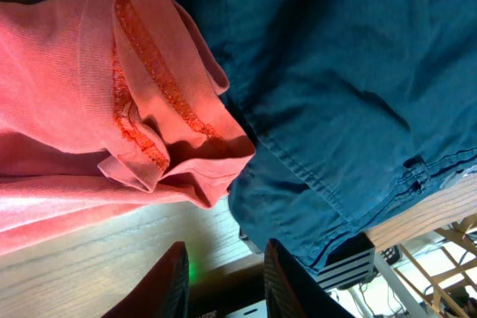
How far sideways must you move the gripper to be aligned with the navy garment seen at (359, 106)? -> 2.7 in to the right.
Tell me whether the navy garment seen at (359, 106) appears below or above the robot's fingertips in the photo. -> Above.
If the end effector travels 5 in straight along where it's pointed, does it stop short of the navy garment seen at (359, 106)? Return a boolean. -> False
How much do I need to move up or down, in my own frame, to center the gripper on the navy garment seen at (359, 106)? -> 1.3 in up.
